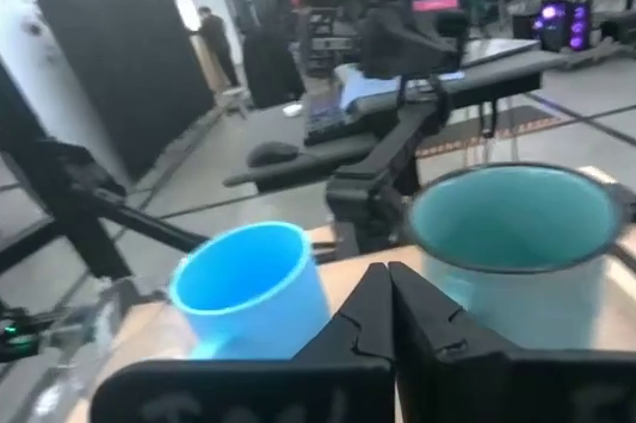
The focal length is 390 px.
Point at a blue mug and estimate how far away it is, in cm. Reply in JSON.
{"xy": [248, 286], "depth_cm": 27.1}
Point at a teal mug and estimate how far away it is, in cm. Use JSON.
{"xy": [511, 252], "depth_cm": 26.3}
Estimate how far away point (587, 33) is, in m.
3.70
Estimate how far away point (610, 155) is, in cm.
230.8
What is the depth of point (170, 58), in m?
3.74
